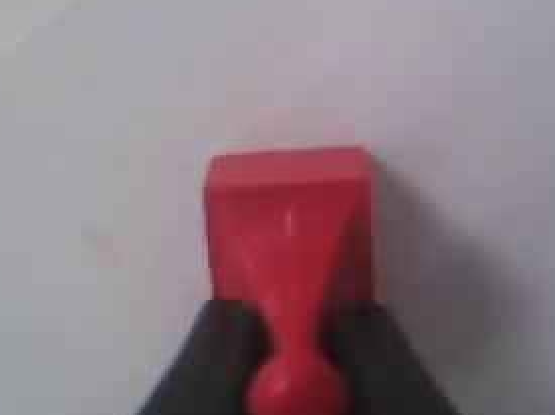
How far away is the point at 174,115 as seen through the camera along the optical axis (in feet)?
0.42

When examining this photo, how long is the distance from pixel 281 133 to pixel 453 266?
0.03m

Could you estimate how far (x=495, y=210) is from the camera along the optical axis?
0.410 ft

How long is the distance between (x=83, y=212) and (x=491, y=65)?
0.06 meters

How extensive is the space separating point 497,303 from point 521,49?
1.29 inches

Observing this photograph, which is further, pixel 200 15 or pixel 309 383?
pixel 200 15

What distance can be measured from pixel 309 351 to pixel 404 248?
1.00 inches

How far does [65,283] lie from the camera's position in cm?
13.6

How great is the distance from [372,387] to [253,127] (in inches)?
1.66

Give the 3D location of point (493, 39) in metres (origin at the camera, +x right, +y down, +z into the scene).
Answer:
(0.026, -0.020, 0.119)

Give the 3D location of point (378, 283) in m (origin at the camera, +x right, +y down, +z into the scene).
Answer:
(0.013, 0.010, 0.131)

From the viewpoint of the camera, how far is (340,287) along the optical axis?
11.6 centimetres

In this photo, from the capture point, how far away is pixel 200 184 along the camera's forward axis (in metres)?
0.13

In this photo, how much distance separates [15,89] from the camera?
0.13 m

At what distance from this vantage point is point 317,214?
0.374 feet

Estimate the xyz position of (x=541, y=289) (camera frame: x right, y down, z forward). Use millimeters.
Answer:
(34, 10, 127)

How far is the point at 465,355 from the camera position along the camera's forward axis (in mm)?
131

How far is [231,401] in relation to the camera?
3.90 inches

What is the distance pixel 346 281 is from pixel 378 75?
0.03 metres

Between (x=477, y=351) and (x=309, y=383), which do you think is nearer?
(x=309, y=383)
